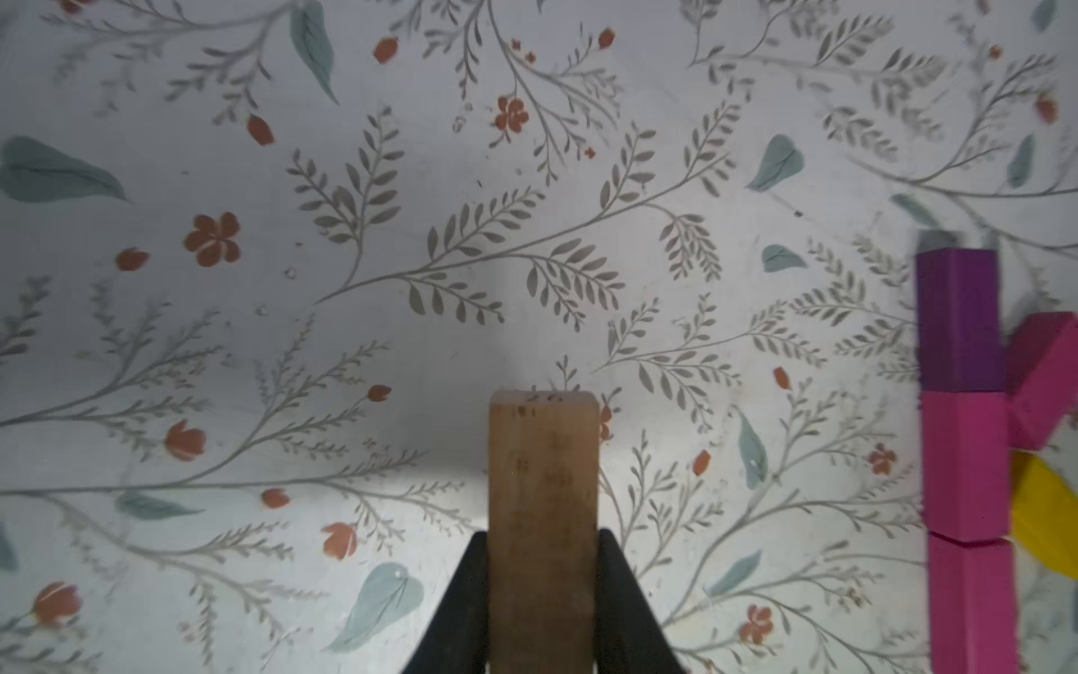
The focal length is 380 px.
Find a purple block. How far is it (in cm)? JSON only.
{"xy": [960, 345], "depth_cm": 16.1}
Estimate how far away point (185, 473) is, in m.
0.12
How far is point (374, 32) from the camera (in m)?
0.13
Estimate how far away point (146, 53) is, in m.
0.12
